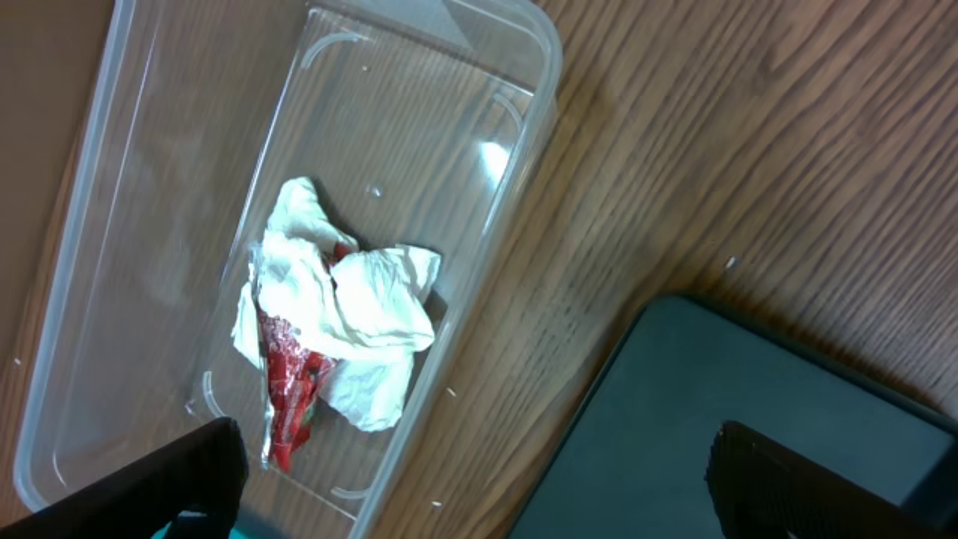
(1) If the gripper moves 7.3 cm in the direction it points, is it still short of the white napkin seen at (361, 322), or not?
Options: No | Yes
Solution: Yes
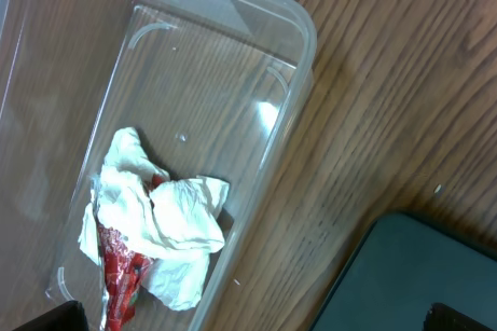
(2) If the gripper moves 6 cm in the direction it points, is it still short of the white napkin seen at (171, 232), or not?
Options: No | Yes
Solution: Yes
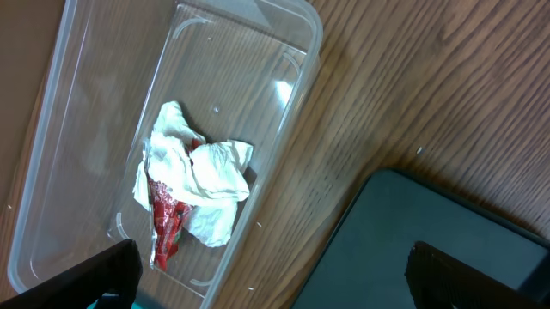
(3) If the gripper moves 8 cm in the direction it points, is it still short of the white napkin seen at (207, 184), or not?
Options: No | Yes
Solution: Yes
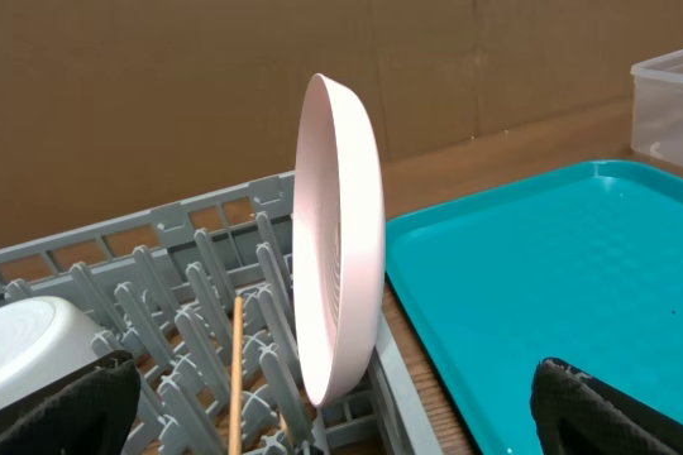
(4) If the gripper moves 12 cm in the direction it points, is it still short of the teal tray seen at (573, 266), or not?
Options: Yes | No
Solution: Yes
